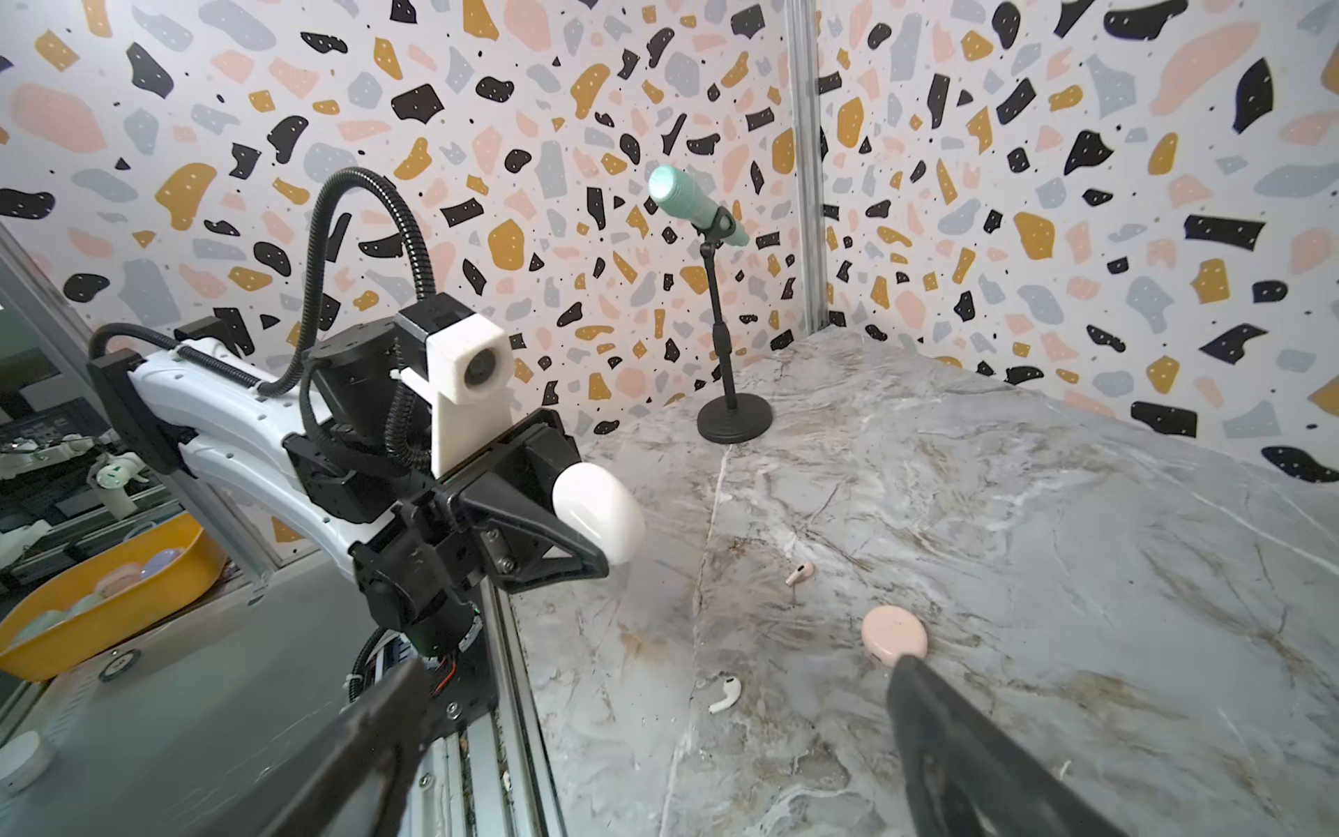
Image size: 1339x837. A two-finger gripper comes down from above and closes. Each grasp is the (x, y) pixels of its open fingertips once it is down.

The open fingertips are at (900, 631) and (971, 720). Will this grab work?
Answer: No

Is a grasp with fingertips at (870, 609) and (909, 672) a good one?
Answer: Yes

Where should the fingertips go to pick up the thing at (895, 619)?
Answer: [[863, 603], [916, 681]]

